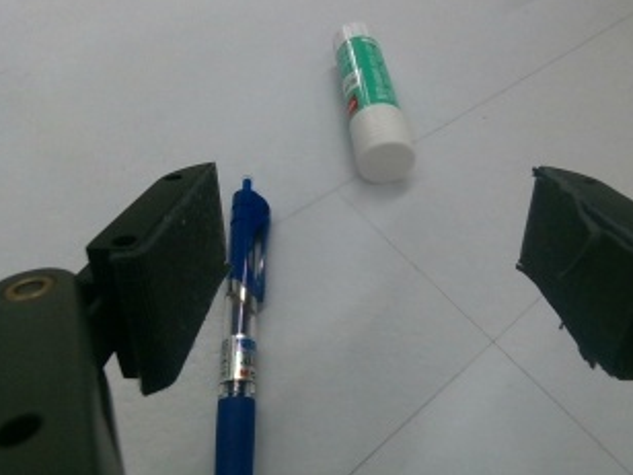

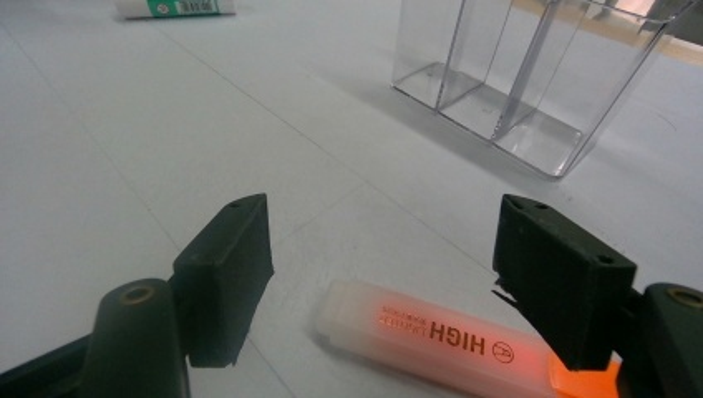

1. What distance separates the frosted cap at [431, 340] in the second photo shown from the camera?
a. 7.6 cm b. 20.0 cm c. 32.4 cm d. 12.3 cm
d
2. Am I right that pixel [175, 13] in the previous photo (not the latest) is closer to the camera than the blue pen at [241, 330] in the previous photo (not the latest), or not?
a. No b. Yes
a
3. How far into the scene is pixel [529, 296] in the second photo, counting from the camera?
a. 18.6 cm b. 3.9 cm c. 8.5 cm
c
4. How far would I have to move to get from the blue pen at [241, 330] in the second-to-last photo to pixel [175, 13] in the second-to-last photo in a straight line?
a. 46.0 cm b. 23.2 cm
b
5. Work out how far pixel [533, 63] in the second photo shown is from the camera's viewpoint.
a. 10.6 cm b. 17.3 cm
b
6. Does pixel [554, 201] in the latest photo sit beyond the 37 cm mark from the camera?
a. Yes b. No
b
